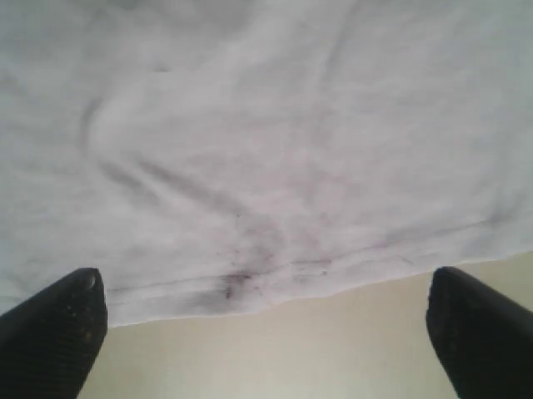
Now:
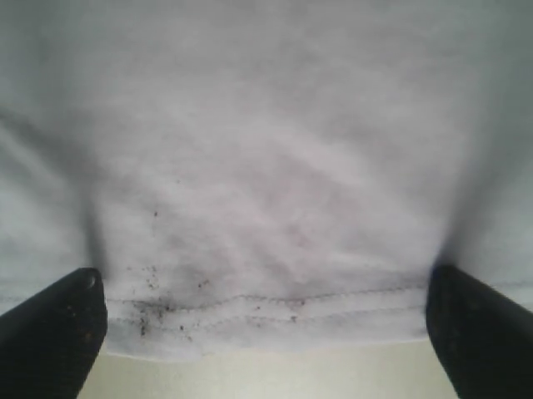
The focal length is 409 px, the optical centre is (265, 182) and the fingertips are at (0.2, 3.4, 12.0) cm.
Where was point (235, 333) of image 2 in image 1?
[287, 287]
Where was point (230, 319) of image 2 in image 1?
[284, 278]
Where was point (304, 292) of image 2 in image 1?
[330, 255]
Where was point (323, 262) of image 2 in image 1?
[342, 234]
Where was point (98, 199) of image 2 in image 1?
[199, 210]
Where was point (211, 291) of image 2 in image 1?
[273, 261]
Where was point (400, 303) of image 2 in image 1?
[390, 253]
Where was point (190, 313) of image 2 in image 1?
[260, 277]
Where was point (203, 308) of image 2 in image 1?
[268, 273]
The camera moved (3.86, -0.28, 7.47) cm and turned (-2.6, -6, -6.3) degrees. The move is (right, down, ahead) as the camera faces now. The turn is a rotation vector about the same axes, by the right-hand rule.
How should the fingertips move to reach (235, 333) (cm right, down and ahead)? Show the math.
Same point in image 1: (287, 287)
Lens distortion: small
Without the rotation = (287, 287) rotated by (2.6, 6, 6.3) degrees = (319, 272)
Parallax in x = 319 - 235 = 84 px
Pixels from centre = 319 - 265 = 54 px
Depth = (focal length * move right - pixels from centre * move ahead) / parallax = (409 * 3.86 - 54 * 7.47) / 84 = (1578.74 - 403.38) / 84 = 1175.36 / 84 = 14.0 cm
Right of the camera = (x - centre x) * depth / focal length = (235 - 265) * 14.0 / 409 = -1.0 cm
Down from the camera = (y - centre y) * depth / focal length = (333 - 182) * 14.0 / 409 = 5.2 cm
Offset = (right, down, depth) - fingertips = (-1.0, 5.2, 14.0) - (0.2, 3.4, 12.0) = (-1.2, 1.8, 2.0) cm
Between the fingers? no
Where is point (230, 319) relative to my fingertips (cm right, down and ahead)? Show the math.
Same point in image 1: (284, 278)
Lens distortion: small
Without the rotation = (284, 278) rotated by (2.6, 6, 6.3) degrees = (317, 263)
Parallax in x = 317 - 230 = 87 px
Pixels from centre = 317 - 265 = 52 px
Depth = (focal length * move right - pixels from centre * move ahead) / parallax = (409 * 3.86 - 52 * 7.47) / 87 = (1578.74 - 388.44) / 87 = 1190.3 / 87 = 13.7 cm
Right of the camera = (x - centre x) * depth / focal length = (230 - 265) * 13.7 / 409 = -1.2 cm
Down from the camera = (y - centre y) * depth / focal length = (319 - 182) * 13.7 / 409 = 4.6 cm
Offset = (right, down, depth) - fingertips = (-1.2, 4.6, 13.7) - (0.2, 3.4, 12.0) = (-1.4, 1.2, 1.7) cm
Between the fingers? maybe
